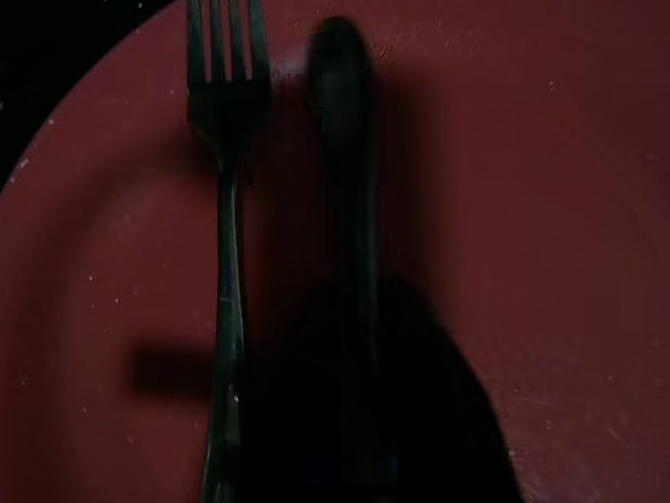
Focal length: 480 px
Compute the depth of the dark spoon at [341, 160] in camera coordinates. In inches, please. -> 4 in
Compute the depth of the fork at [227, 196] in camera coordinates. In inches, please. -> 4 in
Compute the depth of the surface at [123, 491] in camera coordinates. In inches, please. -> 4 in
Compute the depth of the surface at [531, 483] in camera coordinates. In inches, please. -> 4 in
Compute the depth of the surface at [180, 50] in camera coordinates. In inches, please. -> 5 in
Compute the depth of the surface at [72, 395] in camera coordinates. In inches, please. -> 4 in
